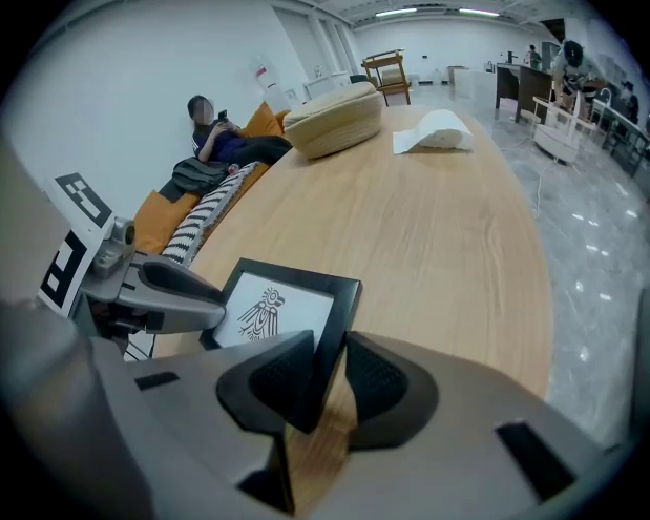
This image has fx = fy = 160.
The white cloth at (436, 130) appears at a camera distance of 155mm.
The person at (216, 137) appears at a camera distance of 892mm.
Point (258, 170) appears at a camera distance of 907mm.
